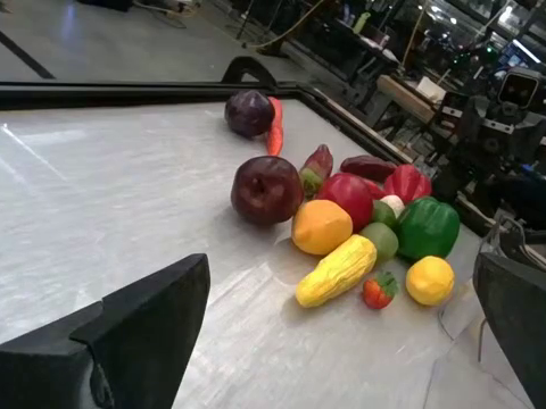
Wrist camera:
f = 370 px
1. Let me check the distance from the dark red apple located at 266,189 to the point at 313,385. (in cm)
16.8
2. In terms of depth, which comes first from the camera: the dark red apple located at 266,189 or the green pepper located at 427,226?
dark red apple
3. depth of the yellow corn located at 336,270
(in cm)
31.8
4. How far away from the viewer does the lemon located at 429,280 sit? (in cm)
37.4
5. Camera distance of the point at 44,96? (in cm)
36.4
